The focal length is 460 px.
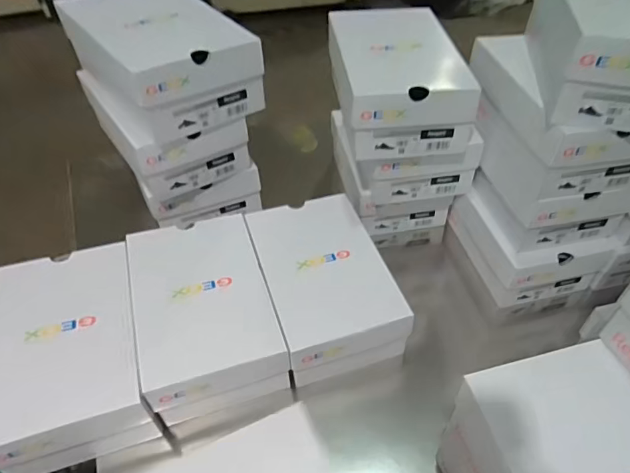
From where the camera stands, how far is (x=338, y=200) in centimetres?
81.1

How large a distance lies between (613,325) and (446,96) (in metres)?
0.377

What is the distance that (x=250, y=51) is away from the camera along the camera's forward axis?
742 millimetres

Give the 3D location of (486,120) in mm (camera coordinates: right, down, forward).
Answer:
(281, -187, 746)

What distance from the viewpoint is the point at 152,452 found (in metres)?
0.625

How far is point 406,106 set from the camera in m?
0.651

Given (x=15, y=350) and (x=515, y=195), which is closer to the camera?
(x=15, y=350)

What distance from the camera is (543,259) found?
0.698 meters

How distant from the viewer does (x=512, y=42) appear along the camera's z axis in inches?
29.55

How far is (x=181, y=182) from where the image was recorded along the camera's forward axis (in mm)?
819

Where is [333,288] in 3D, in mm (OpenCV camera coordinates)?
(30, 78, 678)

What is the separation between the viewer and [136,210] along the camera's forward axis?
1.032 meters

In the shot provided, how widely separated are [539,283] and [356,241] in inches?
12.15

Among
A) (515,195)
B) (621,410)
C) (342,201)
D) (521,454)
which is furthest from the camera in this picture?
(342,201)

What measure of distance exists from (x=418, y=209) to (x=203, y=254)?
39.8 centimetres

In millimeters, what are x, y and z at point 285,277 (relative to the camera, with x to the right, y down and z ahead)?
(-41, 63, 697)

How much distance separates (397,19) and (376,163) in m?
0.259

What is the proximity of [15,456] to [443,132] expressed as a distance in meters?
0.689

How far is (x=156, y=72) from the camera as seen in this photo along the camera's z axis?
678mm

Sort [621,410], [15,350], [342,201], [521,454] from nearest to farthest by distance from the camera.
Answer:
[521,454] → [621,410] → [15,350] → [342,201]

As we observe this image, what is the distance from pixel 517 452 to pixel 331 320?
0.313 m

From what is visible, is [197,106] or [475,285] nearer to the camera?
[197,106]

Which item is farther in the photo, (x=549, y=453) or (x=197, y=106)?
(x=197, y=106)
